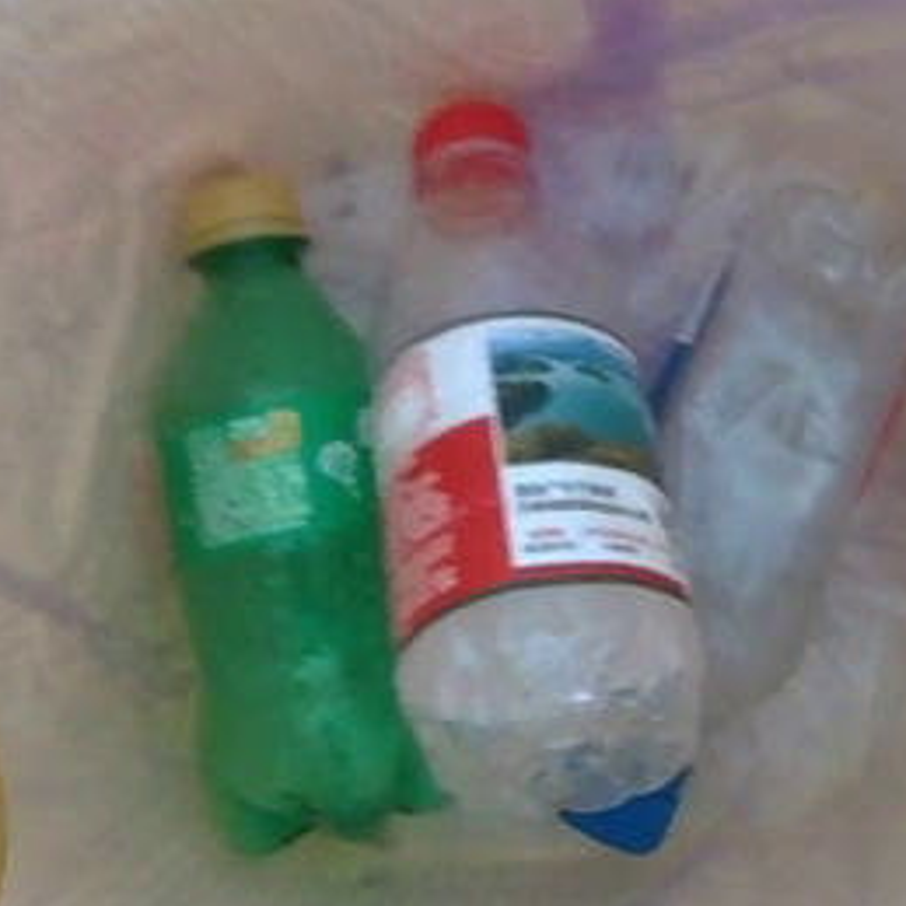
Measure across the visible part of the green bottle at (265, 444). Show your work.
Actual size ≈ 16.1 cm
Edges: (224, 172), (325, 829)
Size in the image = √((325 - 224)² + (829 - 172)²) = 665 px
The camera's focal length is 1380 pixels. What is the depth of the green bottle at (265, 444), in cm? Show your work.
Distance from the camera = focal length × actual size / size in the image = 1380 × 16.1 / 665 = 33.4 cm
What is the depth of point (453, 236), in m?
0.35
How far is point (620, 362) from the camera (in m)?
0.30
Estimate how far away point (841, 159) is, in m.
0.35
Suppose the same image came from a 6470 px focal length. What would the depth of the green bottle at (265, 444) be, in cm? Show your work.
Distance from the camera = focal length × actual size / size in the image = 6470 × 16.1 / 665 = 156.6 cm
